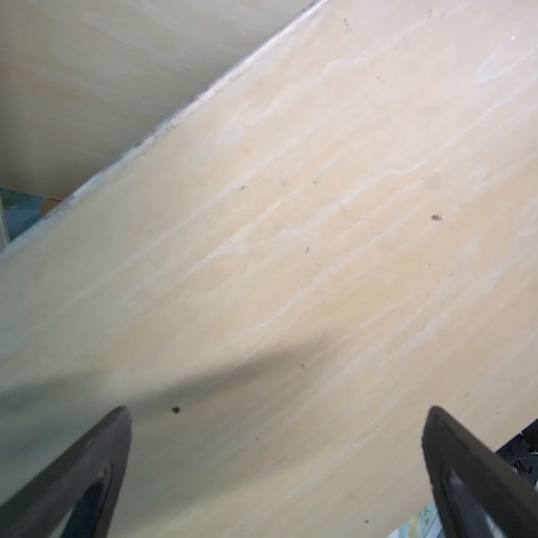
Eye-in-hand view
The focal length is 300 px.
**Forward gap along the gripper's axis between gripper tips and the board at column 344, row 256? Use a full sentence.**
Along the gripper's pointing direction, the board at column 344, row 256 lies ahead of the fingertips by 54 millimeters.

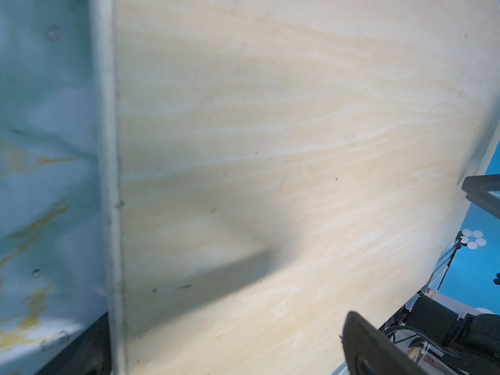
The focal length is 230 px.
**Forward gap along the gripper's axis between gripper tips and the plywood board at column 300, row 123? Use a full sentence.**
Along the gripper's pointing direction, the plywood board at column 300, row 123 lies ahead of the fingertips by 26 millimeters.

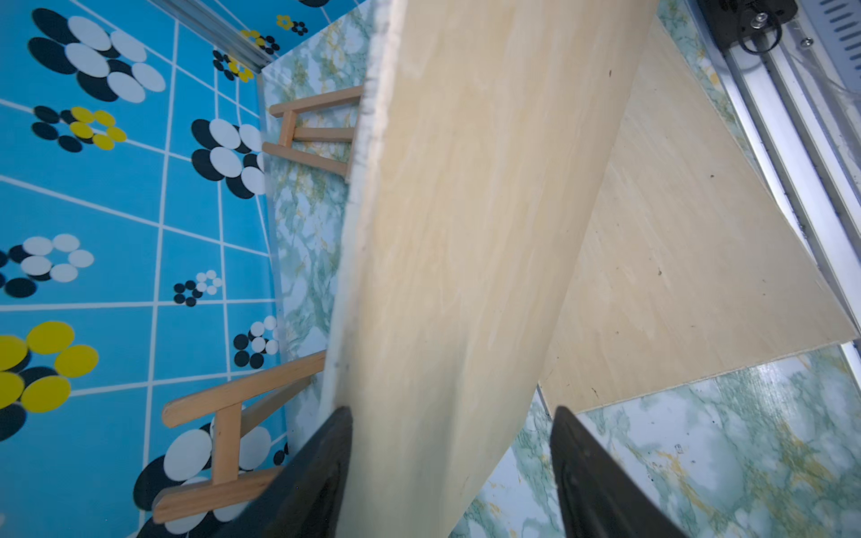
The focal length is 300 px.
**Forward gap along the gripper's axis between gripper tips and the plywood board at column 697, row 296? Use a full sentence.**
Along the gripper's pointing direction, the plywood board at column 697, row 296 lies ahead of the fingertips by 209 millimeters.

